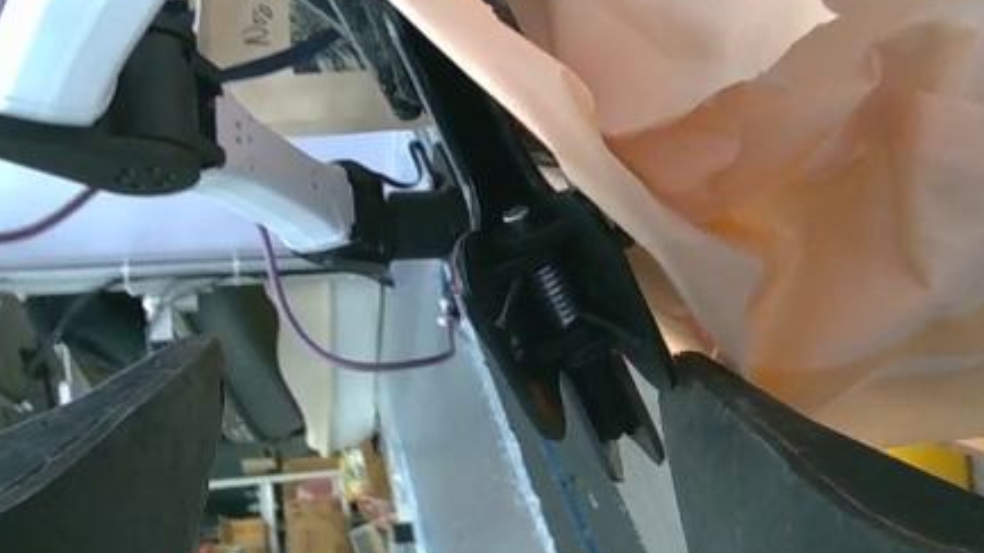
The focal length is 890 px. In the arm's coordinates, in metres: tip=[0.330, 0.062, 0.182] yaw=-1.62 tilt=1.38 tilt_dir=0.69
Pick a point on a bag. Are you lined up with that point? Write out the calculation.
Bag: at (903, 200)
Spot straight below the gripper: right of the picture
Gap right in the picture: about 0.029 m (as if seen from straight overhead; perspective puts the point's pixel left of the landing spot)
Gap up in the picture: about 0.028 m
Picture right, in the arm's axes = (cos(yaw), sin(yaw)) = (cos(-1.62), sin(-1.62)) = (-0.049, -0.999)
Picture up, in the arm's axes = (-sin(yaw), cos(yaw)) = (0.999, -0.049)
Move = gap right * picture right + gap up * picture up = 0.029 * (-0.049, -0.999) + 0.028 * (0.999, -0.049) = (0.027, -0.030) m
Target = tip + move = (0.330, 0.062) + (0.027, -0.030) = (0.357, 0.032) m
Length of the move = sqrt(0.027^2 + (-0.030)^2) = 0.040 m
Lined up (within 0.02 m)? 0.040 >= 0.02, so no
